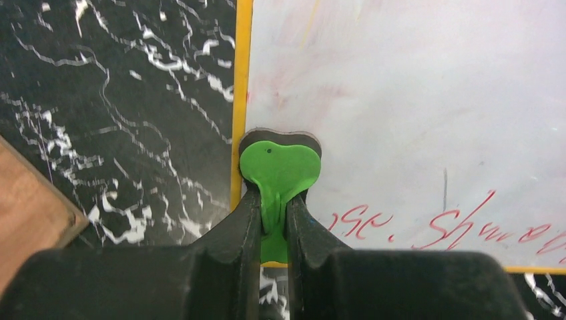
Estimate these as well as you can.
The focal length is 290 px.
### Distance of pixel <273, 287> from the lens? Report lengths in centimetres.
Roughly 19.1 cm

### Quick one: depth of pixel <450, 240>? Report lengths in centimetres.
Roughly 17.5 cm

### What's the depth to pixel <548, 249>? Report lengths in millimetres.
Roughly 168 mm

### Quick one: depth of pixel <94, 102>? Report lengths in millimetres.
Roughly 212 mm

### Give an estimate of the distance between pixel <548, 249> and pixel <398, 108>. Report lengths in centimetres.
Roughly 13.1 cm

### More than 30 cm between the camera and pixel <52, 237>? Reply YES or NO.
NO

